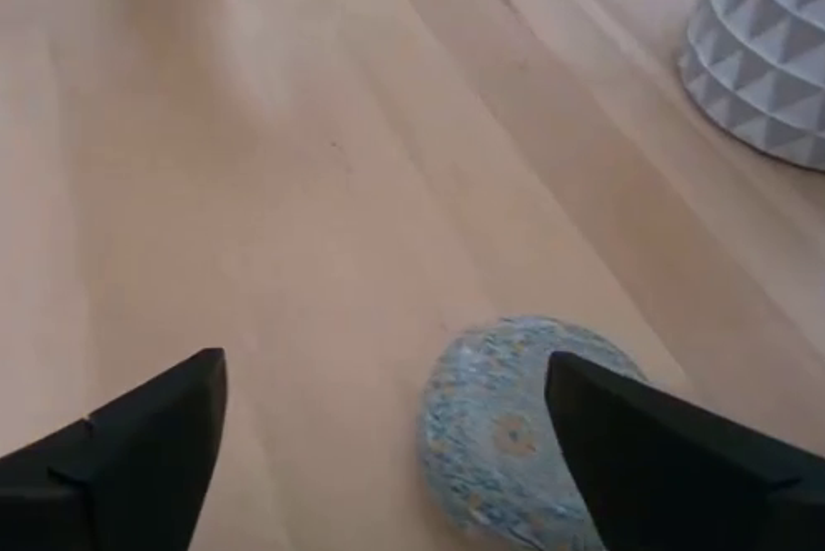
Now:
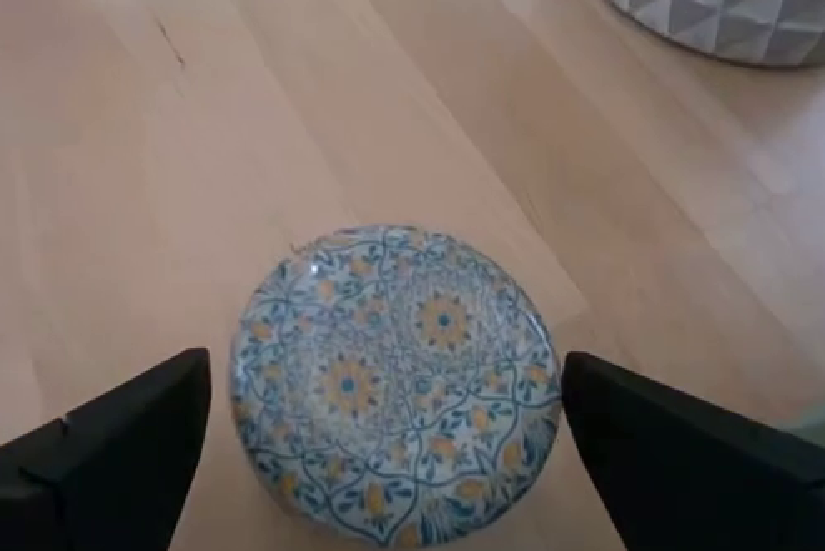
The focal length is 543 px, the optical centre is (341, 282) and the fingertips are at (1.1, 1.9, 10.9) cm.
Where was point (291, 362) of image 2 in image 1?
[472, 415]
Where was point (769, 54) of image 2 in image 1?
out of view
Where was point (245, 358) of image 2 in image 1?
[438, 410]
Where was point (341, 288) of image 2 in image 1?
[506, 364]
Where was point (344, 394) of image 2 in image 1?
[512, 441]
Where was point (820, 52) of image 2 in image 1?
out of view
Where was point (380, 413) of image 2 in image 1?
[538, 457]
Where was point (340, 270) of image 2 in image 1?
[504, 350]
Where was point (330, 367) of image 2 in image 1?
[500, 421]
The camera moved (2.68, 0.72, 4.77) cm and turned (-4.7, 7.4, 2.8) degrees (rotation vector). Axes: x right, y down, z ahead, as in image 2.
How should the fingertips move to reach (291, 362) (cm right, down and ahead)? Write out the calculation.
In image 1: (472, 415)
Lens distortion: small
Without the rotation = (472, 415) rotated by (4.7, -7.4, -2.8) degrees = (403, 362)
Disparity in x = 403 - 291 = 112 px
Pixels from centre = 403 - 341 = 62 px
Depth = (focal length * move right - pixels from centre * move ahead) / disparity = (543 * 2.68 - 62 * 4.77) / 112 = (1455.24 - 295.74) / 112 = 1159.5 / 112 = 10.4 cm
Right of the camera = (x - centre x) * depth / focal length = (291 - 341) * 10.4 / 543 = -1.0 cm
Down from the camera = (y - centre y) * depth / focal length = (362 - 282) * 10.4 / 543 = 1.5 cm
Offset = (right, down, depth) - fingertips = (-1.0, 1.5, 10.4) - (1.1, 1.9, 10.9) = (-2.1, -0.4, -0.5) cm
Between the fingers? maybe
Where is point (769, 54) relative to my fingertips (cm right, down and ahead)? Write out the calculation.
In image 1: out of view, so can't triangulate
Estimated depth ≈ 19.1 cm
Right of the camera ≈ 15.3 cm
Down from the camera ≈ -8.1 cm
Offset = (right, down, depth) - fingertips = (15.3, -8.1, 19.1) - (1.1, 1.9, 10.9) = (14.2, -10.0, 8.2) cm
Between the fingers? no
